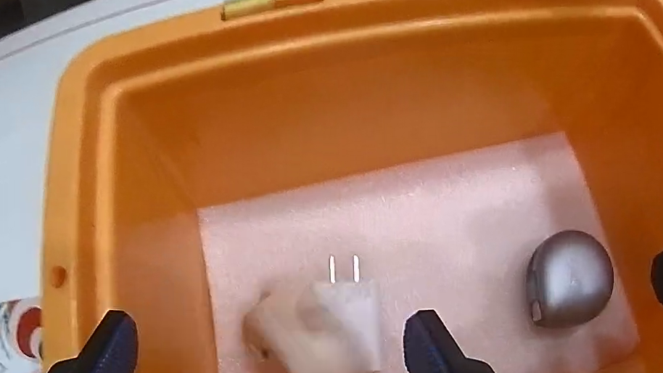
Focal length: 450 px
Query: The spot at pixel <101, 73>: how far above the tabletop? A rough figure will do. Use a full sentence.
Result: The spot at pixel <101, 73> is 134 millimeters above the tabletop.
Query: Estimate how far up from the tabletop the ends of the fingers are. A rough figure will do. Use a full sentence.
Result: To bring its tips level with the tabletop, the hand must descend 119 millimeters.
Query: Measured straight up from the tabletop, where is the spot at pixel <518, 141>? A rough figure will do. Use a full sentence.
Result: Measured up from the tabletop, the spot at pixel <518, 141> is at 0 millimeters.
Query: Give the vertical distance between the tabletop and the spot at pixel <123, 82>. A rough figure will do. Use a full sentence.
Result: The spot at pixel <123, 82> is 126 millimeters above the tabletop.
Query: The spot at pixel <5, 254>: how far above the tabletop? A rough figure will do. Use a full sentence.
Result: Measured up from the tabletop, the spot at pixel <5, 254> is at 0 millimeters.
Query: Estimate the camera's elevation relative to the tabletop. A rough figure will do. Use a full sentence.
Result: The lens's height over the tabletop is 250 millimeters.
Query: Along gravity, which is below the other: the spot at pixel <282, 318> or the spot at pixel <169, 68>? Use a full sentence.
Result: The one that's lower is the spot at pixel <282, 318>.
